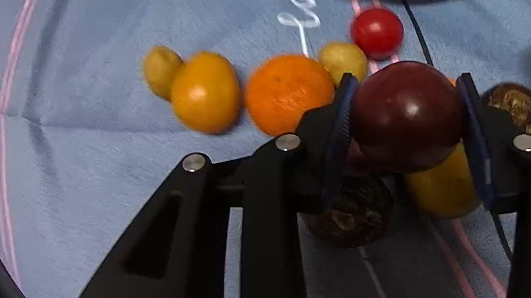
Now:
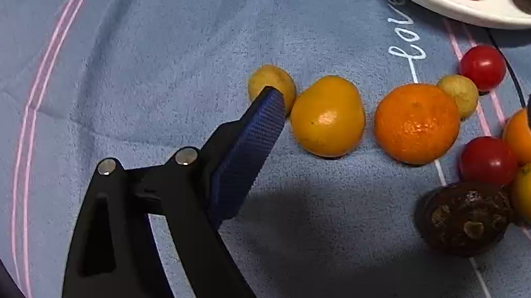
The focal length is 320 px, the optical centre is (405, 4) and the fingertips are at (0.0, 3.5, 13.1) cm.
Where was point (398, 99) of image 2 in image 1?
[262, 73]
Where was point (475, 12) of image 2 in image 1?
out of view
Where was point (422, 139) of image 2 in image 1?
[281, 115]
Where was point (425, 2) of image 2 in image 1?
out of view
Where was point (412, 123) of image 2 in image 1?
[269, 98]
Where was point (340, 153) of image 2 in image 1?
[218, 128]
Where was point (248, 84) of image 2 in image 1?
[144, 67]
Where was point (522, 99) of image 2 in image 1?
[431, 65]
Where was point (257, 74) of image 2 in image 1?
[149, 56]
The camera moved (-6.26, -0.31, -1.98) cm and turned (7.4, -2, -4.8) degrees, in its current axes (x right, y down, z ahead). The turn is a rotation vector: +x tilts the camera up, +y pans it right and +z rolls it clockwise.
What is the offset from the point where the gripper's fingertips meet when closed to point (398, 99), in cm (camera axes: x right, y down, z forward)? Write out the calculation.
Match in image 1: (262, 73)
Lens distortion: too large to triangulate
Depth by eye ≈ 15.5 cm
Right of the camera ≈ -0.3 cm
Down from the camera ≈ 4.8 cm
Offset = (right, down, depth) − fingertips = (-0.3, 4.8, 15.5) − (0.0, 3.5, 13.1) = (-0.3, 1.3, 2.4) cm
Is that point where the fingertips would close? no
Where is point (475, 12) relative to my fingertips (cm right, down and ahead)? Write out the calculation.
Match in image 1: out of view, so can't triangulate
Depth by eye ≈ 20.2 cm
Right of the camera = (x − centre x) × depth / focal length = (475 − 405) × 20.2 / 320 = 4.4 cm
Down from the camera = (y − centre y) × depth / focal length = (12 − 4) × 20.2 / 320 = 0.5 cm
Offset = (right, down, depth) − fingertips = (4.4, 0.5, 20.2) − (0.0, 3.5, 13.1) = (4.4, -3.0, 7.1) cm
Is that point where the fingertips would close? no
